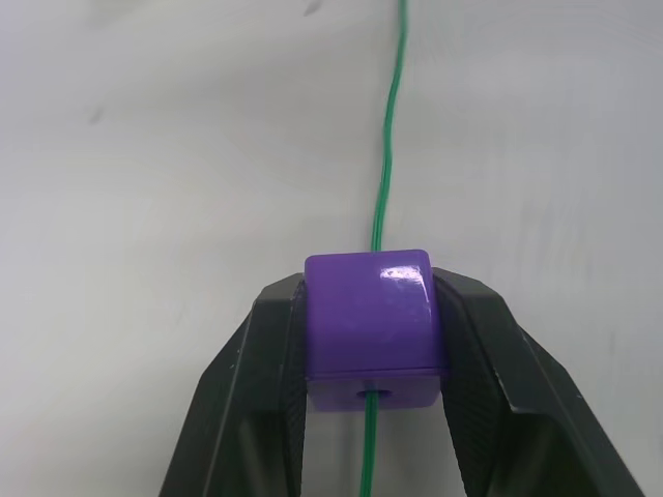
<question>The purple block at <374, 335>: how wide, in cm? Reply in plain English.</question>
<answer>From the image, the width of the purple block at <374, 335> is estimated at 2.6 centimeters.</answer>
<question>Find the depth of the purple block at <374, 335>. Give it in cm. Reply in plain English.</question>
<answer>The camera is separated from the purple block at <374, 335> by 8.0 centimeters.</answer>
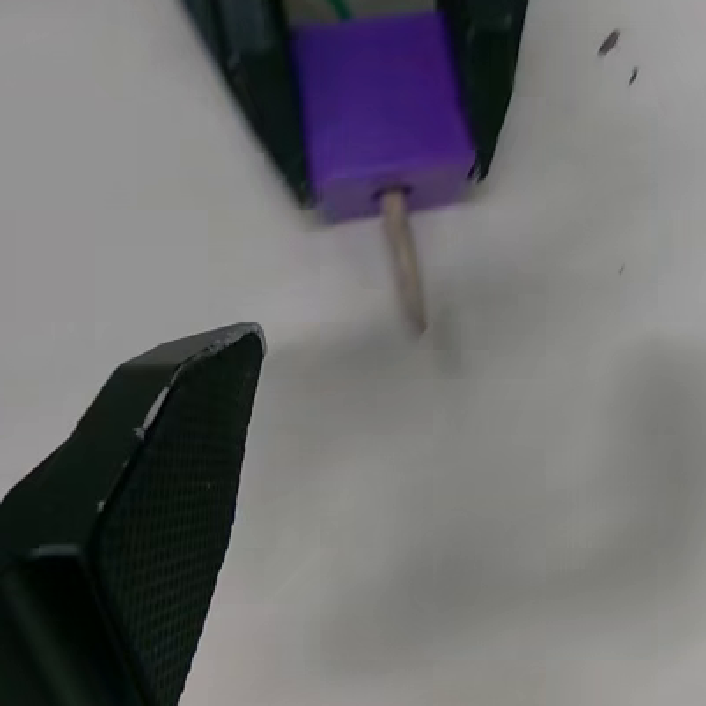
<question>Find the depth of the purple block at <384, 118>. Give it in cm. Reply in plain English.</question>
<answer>The camera is separated from the purple block at <384, 118> by 11.9 centimeters.</answer>
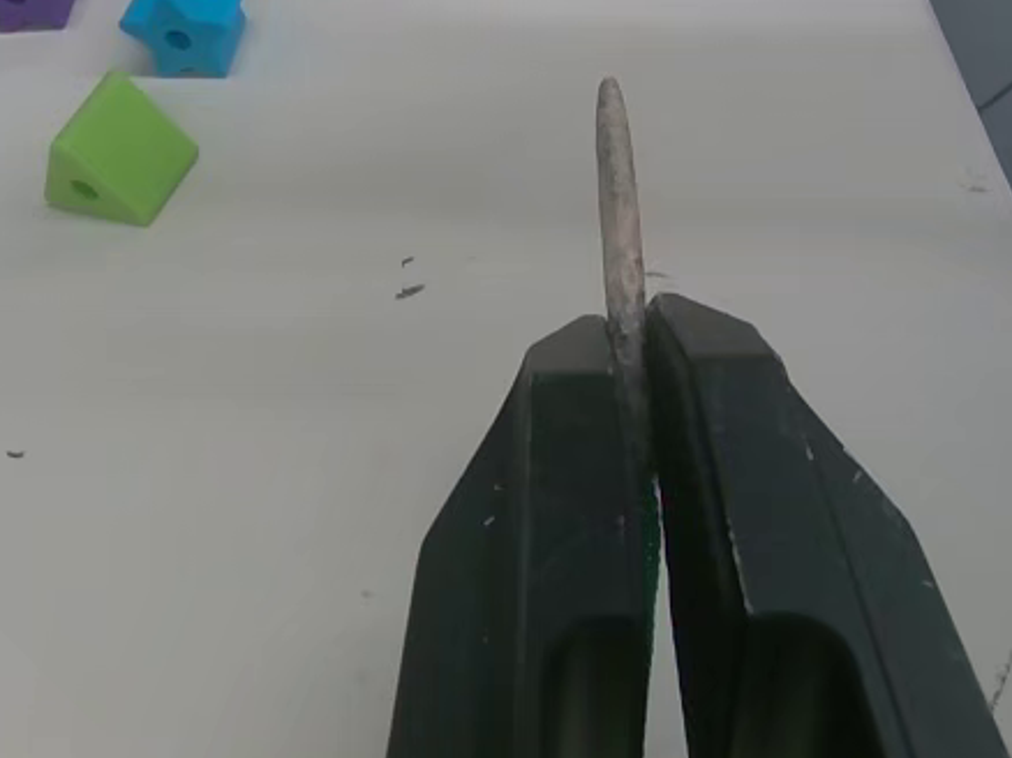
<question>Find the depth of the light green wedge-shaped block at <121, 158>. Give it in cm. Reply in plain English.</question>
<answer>The camera is separated from the light green wedge-shaped block at <121, 158> by 24.2 centimeters.</answer>
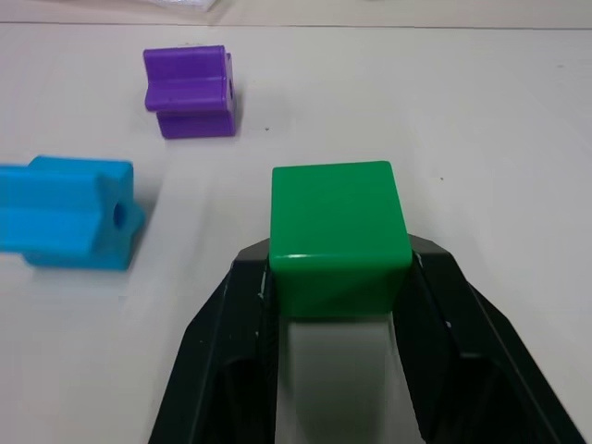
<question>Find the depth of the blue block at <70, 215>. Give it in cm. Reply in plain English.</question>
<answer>The camera is separated from the blue block at <70, 215> by 9.5 centimeters.</answer>
